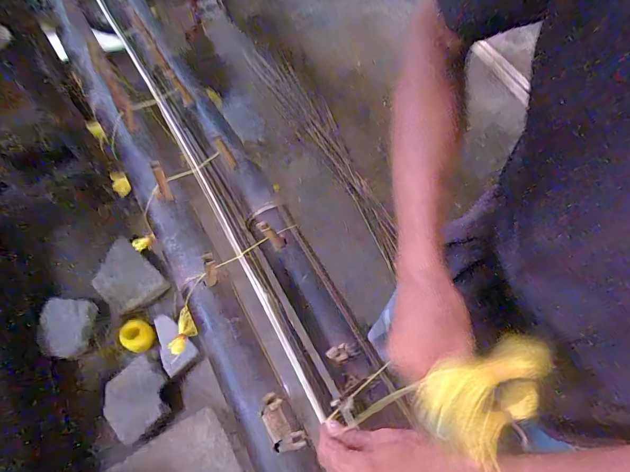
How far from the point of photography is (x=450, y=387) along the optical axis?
22.7cm

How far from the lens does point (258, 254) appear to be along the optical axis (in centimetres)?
43.7

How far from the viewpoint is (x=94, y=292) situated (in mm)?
1290

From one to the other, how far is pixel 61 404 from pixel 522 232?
1.37 meters

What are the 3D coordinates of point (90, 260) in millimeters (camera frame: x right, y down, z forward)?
(-800, 88, 1273)

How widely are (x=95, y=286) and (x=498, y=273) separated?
1374 millimetres

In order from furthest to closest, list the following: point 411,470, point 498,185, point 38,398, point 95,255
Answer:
point 95,255 > point 38,398 > point 498,185 > point 411,470

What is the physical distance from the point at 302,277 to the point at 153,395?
3.344ft

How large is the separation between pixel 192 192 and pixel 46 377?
1.07 meters

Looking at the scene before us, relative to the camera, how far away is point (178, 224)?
474 mm

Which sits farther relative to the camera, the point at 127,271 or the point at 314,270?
the point at 127,271

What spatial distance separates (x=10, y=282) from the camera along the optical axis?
44.20 inches

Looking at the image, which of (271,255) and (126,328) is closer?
(271,255)

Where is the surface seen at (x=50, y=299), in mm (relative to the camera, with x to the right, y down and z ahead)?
(-890, 215, 1201)

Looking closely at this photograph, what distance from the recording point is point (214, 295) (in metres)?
0.43

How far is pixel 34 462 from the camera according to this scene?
3.290 feet

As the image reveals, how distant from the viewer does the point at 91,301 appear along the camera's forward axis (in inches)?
50.21

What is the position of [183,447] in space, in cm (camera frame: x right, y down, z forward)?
(-35.4, 56.9, 96.1)

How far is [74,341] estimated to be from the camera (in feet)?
3.98

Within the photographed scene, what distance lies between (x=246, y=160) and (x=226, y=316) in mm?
216

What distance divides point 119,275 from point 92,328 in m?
0.20

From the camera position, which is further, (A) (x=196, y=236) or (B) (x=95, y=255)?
(B) (x=95, y=255)

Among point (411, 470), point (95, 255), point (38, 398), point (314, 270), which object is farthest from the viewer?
point (95, 255)
